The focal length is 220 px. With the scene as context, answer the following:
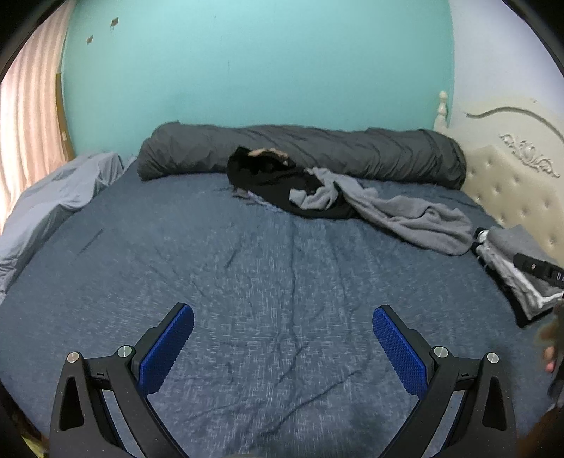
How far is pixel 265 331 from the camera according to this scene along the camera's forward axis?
1.217 ft

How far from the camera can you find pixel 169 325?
0.09 m

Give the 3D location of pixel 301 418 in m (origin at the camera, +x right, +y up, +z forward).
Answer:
(0.028, -0.266, 0.242)

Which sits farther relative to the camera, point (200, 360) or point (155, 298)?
point (155, 298)

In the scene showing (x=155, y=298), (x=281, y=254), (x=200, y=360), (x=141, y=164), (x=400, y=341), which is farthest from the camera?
(x=141, y=164)

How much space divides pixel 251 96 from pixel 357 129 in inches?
24.78

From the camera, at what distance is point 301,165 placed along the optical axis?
916mm

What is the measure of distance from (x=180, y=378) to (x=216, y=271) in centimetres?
25.4

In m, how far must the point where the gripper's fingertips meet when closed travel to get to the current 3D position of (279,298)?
0.31

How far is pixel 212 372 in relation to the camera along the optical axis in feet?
0.99

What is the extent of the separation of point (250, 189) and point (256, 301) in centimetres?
46.8

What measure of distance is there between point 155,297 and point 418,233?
0.72 meters

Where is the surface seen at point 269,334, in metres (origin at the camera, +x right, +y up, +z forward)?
(-0.024, -0.171, 0.366)

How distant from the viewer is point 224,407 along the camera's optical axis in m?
0.25

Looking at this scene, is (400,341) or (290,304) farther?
(290,304)

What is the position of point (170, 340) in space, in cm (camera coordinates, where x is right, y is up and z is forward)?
(-5.0, -4.5, 8.1)

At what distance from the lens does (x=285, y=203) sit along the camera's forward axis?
0.72 m

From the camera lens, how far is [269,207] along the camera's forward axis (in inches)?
28.28

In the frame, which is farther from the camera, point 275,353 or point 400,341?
point 275,353

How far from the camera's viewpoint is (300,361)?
329mm

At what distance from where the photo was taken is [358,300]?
0.43m

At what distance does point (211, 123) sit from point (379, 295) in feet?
3.93

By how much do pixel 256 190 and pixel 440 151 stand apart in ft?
3.08

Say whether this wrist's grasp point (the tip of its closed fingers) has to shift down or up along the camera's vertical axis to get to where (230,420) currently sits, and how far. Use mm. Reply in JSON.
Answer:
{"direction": "down", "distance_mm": 234}

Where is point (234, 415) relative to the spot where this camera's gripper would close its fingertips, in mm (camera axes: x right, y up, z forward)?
(-71, -229, 110)

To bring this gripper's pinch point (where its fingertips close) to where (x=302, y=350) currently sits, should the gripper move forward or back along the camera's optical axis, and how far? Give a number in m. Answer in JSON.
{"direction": "forward", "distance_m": 0.214}

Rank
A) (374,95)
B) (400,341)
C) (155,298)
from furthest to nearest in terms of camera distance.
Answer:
(374,95), (155,298), (400,341)
